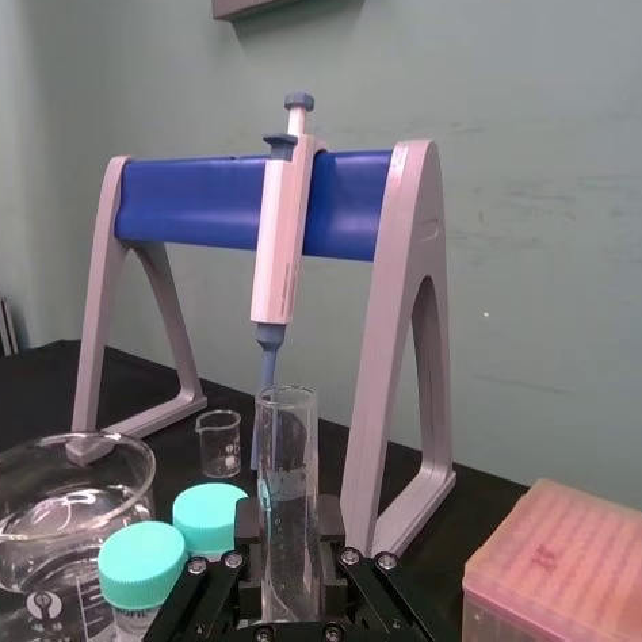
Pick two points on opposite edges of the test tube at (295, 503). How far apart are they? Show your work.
Actual span ≈ 1.7 cm
Edge pixels: (259, 505), (317, 503)
Span in pixels = √((317 - 259)² + (505 - 503)²) = 58 px
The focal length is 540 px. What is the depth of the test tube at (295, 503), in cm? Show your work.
Depth = focal length × actual span / span in pixels = 540 × 1.7 / 58 = 15.8 cm
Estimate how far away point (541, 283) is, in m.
0.651
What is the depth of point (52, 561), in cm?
23.0
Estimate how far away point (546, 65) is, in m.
0.591
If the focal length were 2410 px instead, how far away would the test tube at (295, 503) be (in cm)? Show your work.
Depth = focal length × actual span / span in pixels = 2410 × 1.7 / 58 = 70.6 cm
